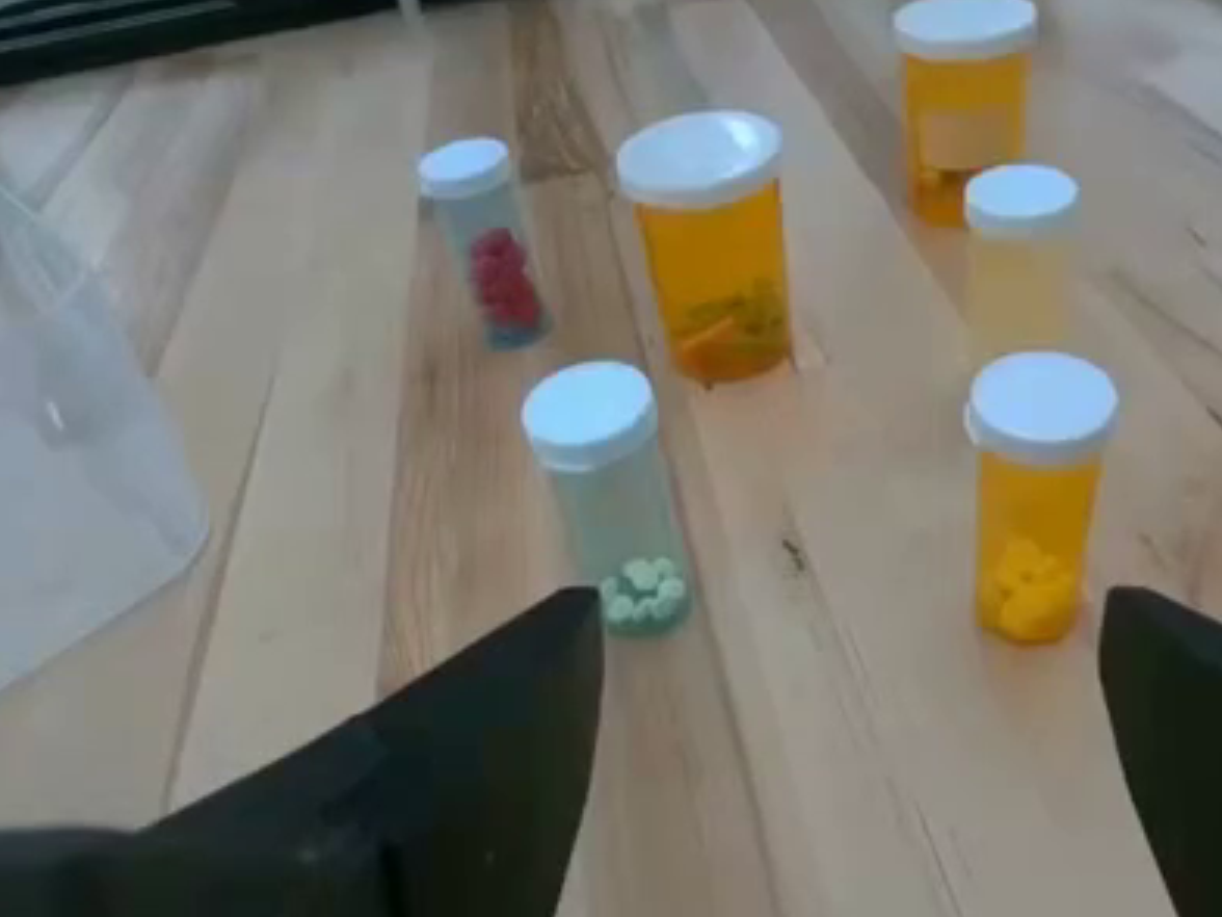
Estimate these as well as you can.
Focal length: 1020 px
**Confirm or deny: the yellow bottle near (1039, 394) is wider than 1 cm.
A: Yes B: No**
A

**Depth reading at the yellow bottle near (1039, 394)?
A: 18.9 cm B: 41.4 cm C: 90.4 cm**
A

